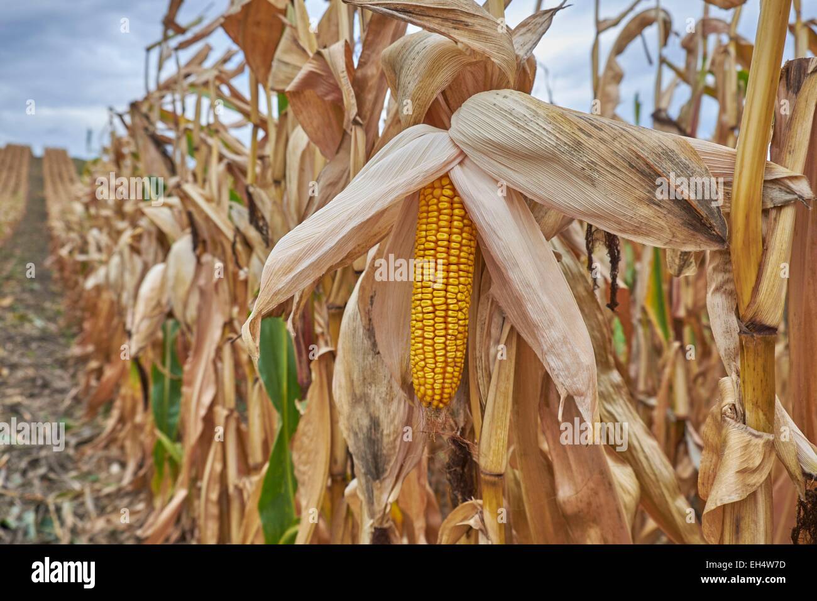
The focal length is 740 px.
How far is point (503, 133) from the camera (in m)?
0.54
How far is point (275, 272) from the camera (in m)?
0.56
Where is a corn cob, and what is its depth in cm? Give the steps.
Position in the image: (441, 293)
Endpoints: (436, 407), (446, 176)
Size in pixels = sqrt((446 - 436)**2 + (407 - 176)**2) = 231 px
True size ~ 17.5 cm
Depth = focal length * true size / size in pixels = 740 * 17.5 / 231 = 56.1 cm
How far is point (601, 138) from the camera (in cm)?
52.3
